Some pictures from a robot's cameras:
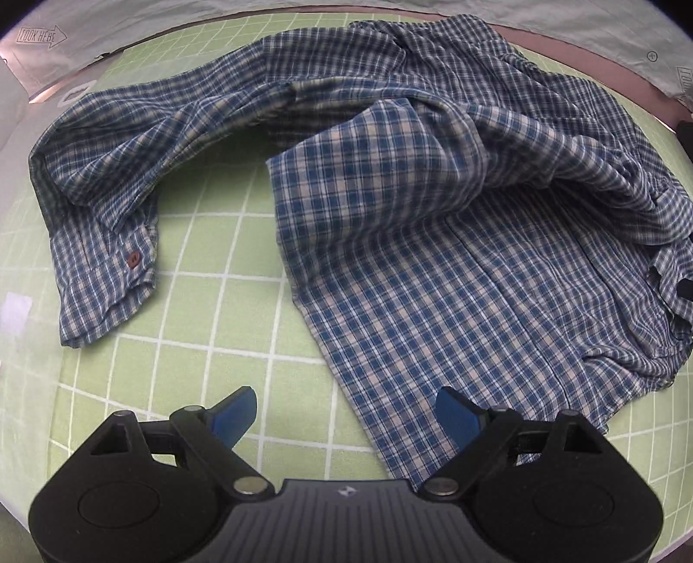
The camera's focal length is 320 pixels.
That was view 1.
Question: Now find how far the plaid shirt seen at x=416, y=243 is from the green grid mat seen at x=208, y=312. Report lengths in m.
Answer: 0.135m

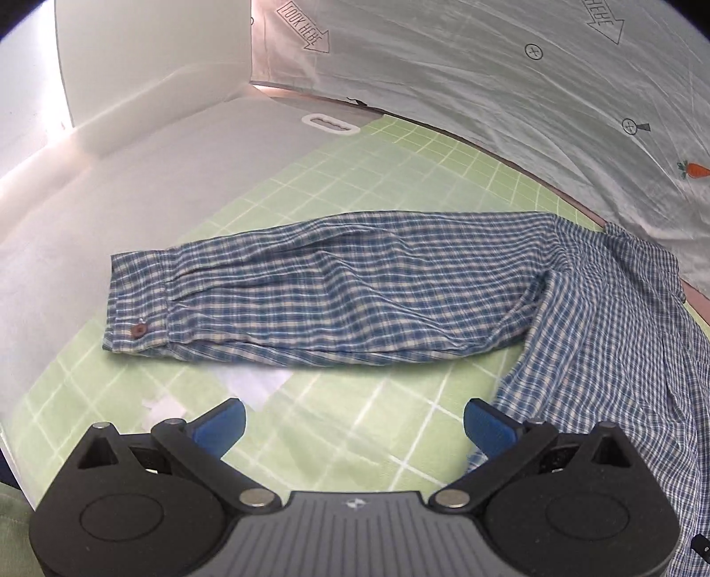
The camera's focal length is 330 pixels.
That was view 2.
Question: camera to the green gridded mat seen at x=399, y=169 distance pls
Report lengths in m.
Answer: 0.387m

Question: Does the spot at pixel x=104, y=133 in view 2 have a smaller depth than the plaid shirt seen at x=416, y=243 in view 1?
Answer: no

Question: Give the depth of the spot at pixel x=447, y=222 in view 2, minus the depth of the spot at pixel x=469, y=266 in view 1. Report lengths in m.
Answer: 0.124m

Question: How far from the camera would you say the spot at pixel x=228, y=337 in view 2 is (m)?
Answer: 0.205m

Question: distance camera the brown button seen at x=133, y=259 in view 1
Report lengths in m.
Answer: 0.181m

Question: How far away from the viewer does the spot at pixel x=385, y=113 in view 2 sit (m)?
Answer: 0.509m

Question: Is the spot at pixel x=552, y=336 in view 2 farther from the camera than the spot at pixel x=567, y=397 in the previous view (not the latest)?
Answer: yes

